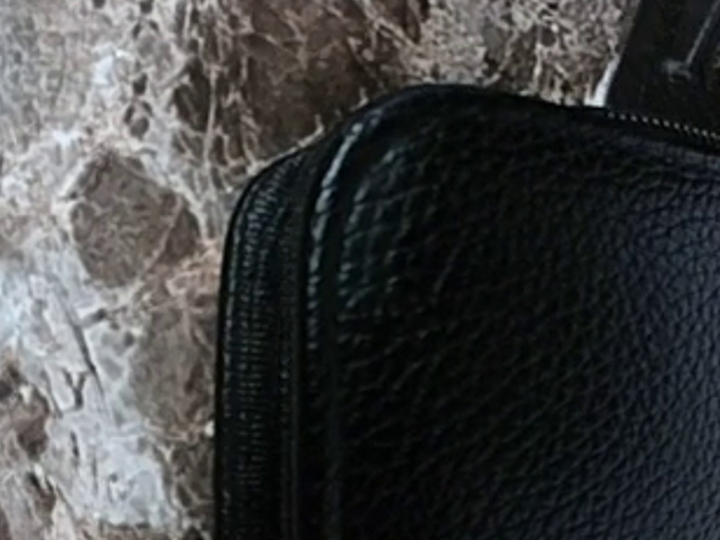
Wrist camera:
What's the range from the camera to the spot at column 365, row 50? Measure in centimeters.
about 11.4 centimeters
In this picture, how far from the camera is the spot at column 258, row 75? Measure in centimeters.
about 10.8 centimeters
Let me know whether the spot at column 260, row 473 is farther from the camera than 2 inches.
yes
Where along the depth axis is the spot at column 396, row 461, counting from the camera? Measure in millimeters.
about 76 millimeters
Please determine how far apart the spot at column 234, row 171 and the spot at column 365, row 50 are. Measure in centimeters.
about 2.7 centimeters
